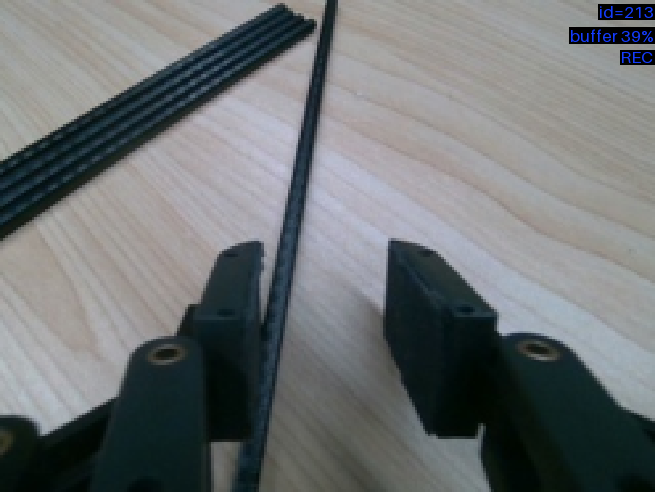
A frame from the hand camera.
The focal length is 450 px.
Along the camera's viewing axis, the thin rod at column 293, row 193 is 12.8 centimetres out.
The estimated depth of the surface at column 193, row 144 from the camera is 13.6 centimetres.
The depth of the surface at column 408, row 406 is 10.2 centimetres.
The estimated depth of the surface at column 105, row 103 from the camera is 13.8 centimetres.
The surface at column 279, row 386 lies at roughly 10.2 centimetres from the camera.
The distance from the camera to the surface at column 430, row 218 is 12.8 centimetres.
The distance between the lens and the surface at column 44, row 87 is 14.4 centimetres.
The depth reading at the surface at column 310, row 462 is 9.5 centimetres.
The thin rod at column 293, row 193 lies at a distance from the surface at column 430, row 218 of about 3.9 centimetres.
